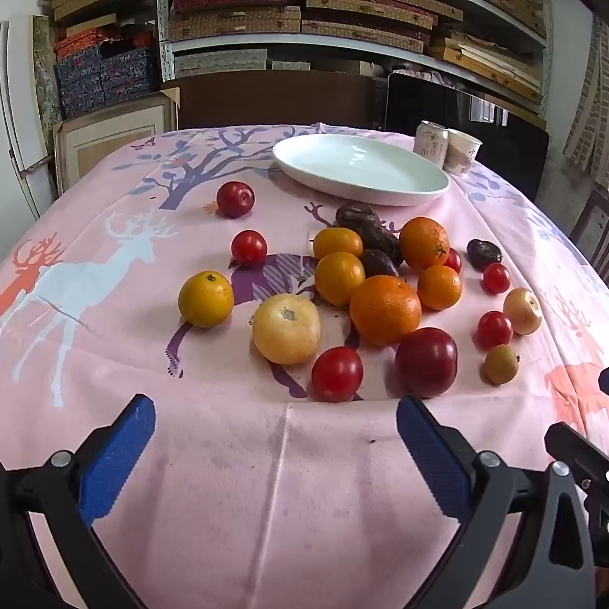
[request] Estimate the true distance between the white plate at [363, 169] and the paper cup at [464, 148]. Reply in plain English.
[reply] As the crow flies, the white plate at [363, 169] to the paper cup at [464, 148] is 0.228 meters.
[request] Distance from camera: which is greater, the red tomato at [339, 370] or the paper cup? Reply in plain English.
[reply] Checking the red tomato at [339, 370] against the paper cup, the farther from the camera turns out to be the paper cup.
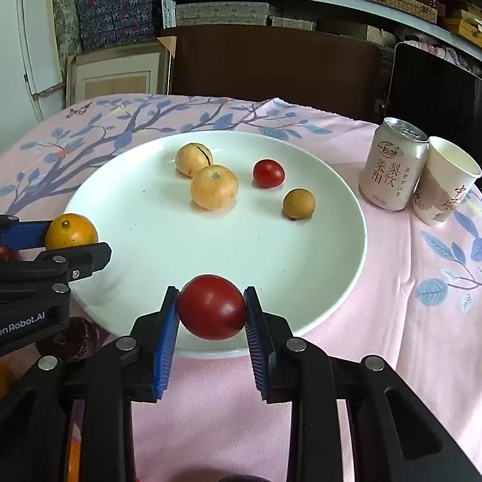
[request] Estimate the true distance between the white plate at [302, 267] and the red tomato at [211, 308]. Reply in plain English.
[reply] As the crow flies, the white plate at [302, 267] to the red tomato at [211, 308] is 0.116 meters.
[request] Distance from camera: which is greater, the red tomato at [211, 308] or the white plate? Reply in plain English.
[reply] Checking the red tomato at [211, 308] against the white plate, the farther from the camera turns out to be the white plate.
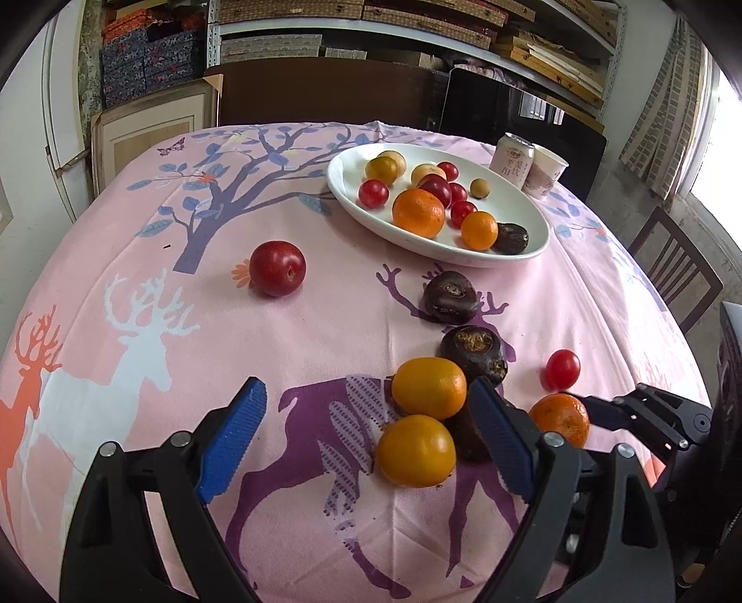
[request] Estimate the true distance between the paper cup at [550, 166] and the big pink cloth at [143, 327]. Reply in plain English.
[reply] As the crow flies, the paper cup at [550, 166] to the big pink cloth at [143, 327] is 0.548 meters.
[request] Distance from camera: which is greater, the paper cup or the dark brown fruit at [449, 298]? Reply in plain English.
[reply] Checking the paper cup against the dark brown fruit at [449, 298], the farther from the camera turns out to be the paper cup.
